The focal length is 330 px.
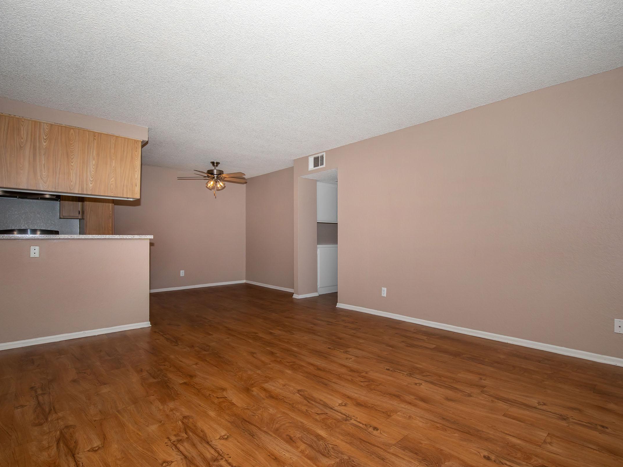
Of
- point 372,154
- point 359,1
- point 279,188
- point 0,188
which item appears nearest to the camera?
point 359,1

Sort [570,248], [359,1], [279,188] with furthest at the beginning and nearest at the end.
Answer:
1. [279,188]
2. [570,248]
3. [359,1]

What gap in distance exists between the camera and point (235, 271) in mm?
7859

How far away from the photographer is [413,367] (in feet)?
8.90

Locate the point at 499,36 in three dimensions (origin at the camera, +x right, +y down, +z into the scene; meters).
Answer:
(1.32, -1.38, 2.28)

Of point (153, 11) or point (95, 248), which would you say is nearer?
point (153, 11)

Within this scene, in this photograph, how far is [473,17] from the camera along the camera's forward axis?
2096mm

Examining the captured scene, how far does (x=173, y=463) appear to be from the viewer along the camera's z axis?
1573 millimetres

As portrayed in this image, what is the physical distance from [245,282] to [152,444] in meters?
6.27

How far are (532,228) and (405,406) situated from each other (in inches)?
86.4

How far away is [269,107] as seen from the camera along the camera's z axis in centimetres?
361

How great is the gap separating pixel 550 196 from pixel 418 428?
2.49 meters

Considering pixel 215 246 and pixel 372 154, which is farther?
pixel 215 246

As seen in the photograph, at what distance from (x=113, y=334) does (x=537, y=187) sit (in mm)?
4734

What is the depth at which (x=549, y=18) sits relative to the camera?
2.09m

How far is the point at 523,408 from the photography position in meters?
2.03

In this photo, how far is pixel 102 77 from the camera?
2.96 metres

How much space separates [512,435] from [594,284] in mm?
1837

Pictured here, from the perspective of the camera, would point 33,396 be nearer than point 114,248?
Yes

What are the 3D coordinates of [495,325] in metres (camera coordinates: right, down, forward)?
(1.92, 0.95, 3.39)

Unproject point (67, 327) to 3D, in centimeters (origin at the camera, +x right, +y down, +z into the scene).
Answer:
(-264, 101, 367)

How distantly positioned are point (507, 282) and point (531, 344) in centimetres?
61

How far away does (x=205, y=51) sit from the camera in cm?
251
